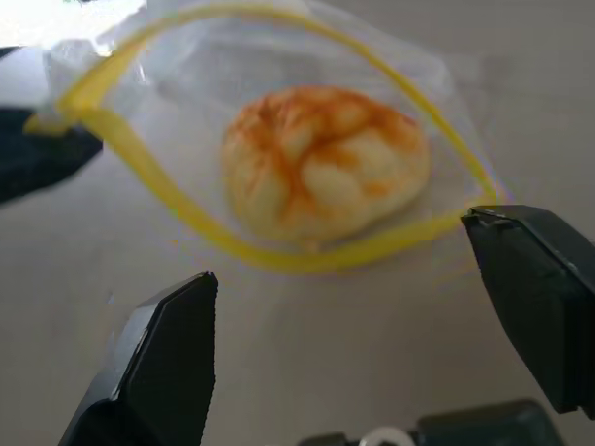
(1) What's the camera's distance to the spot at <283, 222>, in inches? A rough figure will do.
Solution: 6
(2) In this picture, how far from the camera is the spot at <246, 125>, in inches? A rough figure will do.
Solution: 6
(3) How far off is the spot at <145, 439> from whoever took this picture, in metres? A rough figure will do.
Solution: 0.07
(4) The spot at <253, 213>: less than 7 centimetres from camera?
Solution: No
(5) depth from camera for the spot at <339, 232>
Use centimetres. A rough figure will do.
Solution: 15
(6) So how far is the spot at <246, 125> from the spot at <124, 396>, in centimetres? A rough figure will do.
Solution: 12
